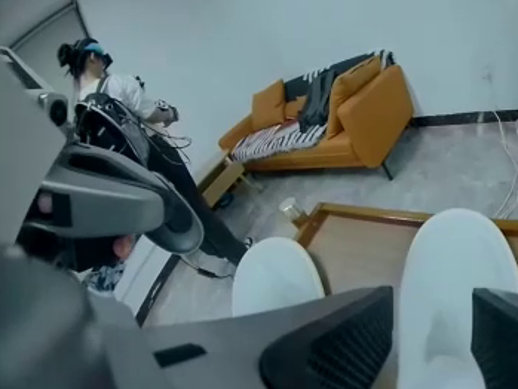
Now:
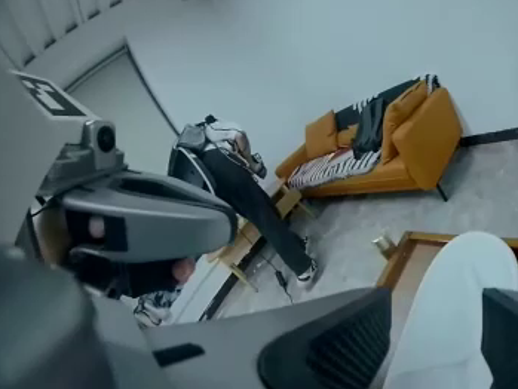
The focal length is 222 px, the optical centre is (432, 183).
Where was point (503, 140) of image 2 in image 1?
[453, 124]
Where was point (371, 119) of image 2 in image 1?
[320, 91]
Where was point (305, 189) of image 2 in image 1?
[248, 162]
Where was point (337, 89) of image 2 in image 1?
[289, 58]
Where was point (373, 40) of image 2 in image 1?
[330, 10]
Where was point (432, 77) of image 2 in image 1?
[387, 53]
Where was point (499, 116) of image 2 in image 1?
[450, 99]
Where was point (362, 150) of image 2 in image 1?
[309, 123]
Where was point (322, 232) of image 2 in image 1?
[265, 208]
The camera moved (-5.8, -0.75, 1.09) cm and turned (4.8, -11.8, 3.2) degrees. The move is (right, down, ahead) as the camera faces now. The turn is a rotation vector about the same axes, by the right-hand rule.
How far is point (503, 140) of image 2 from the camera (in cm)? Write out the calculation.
Match in image 1: (453, 124)
Lens distortion: small
With the camera's turn undone = (453, 124) rotated by (-4.8, 11.8, -3.2) degrees = (497, 139)
Shift in x = 497 - 503 = -6 px, too small to triangulate
Estimated depth ≈ 165.5 cm
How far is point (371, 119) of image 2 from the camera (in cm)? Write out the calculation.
Match in image 1: (320, 91)
Lens distortion: too large to triangulate
Estimated depth ≈ 162.6 cm
